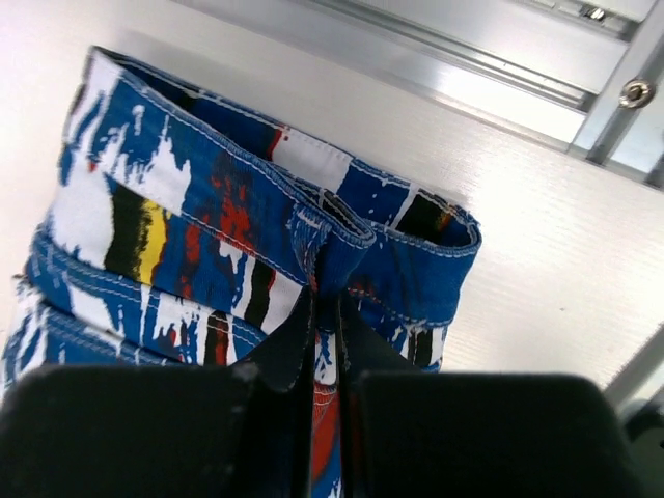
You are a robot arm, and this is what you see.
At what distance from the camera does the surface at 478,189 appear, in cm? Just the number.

19.0

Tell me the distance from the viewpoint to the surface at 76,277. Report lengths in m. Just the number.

0.186

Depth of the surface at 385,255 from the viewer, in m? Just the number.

0.170

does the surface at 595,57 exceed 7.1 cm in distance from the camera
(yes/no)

yes

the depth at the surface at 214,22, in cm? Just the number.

18.5

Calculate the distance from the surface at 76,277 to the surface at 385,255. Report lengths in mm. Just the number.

142

